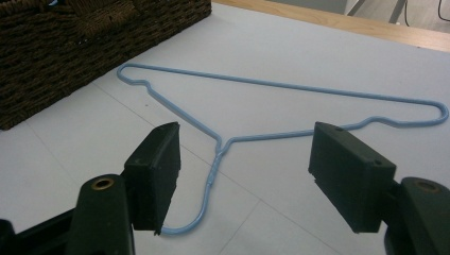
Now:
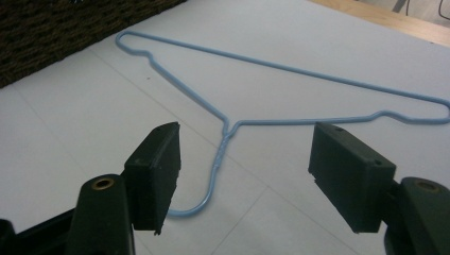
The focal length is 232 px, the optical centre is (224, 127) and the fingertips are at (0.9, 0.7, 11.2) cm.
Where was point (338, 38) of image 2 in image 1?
[325, 52]
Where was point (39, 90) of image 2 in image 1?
[49, 124]
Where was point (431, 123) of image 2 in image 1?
[422, 125]
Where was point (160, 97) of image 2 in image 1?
[157, 121]
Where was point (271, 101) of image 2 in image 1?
[262, 117]
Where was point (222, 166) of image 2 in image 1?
[215, 183]
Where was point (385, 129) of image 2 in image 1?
[376, 134]
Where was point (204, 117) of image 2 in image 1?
[198, 137]
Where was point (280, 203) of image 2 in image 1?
[273, 215]
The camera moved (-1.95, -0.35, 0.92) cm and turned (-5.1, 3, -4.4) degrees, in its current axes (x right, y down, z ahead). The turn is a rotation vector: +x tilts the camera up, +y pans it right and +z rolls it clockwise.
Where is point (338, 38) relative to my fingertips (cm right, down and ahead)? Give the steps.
In image 1: (325, 52)
Lens distortion: small
Without the rotation = (325, 52) rotated by (5.1, -3, 4.4) degrees = (320, 38)
Parallax in x = 320 - 338 = -18 px
Pixels from centre = 320 - 224 = 96 px
Depth = (focal length * move right - pixels from centre * move ahead) / parallax = (232 * (-1.95) - 96 * 0.92) / (-18) = (-452.4 - 88.32) / (-18) = -540.72 / (-18) = 30.0 cm
Right of the camera = (x - centre x) * depth / focal length = (338 - 224) * 30.0 / 232 = 14.7 cm
Down from the camera = (y - centre y) * depth / focal length = (38 - 127) * 30.0 / 232 = -11.5 cm
From the fingertips = (right, down, depth) - fingertips = (14.7, -11.5, 30.0) - (0.9, 0.7, 11.2) = (13.8, -12.2, 18.8) cm
Between the fingers? no
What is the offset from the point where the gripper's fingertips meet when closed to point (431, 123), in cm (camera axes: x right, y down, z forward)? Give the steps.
In image 1: (422, 125)
Lens distortion: small
Without the rotation = (422, 125) rotated by (5.1, -3, 4.4) degrees = (403, 119)
Parallax in x = 403 - 431 = -28 px
Pixels from centre = 403 - 224 = 179 px
Depth = (focal length * move right - pixels from centre * move ahead) / parallax = (232 * (-1.95) - 179 * 0.92) / (-28) = (-452.4 - 164.68) / (-28) = -617.08 / (-28) = 22.0 cm
Right of the camera ~ 19.9 cm
Down from the camera ~ -0.3 cm
From the fingertips = (right, down, depth) - fingertips = (19.9, -0.3, 22.0) - (0.9, 0.7, 11.2) = (19.0, -1.0, 10.8) cm
Between the fingers? no
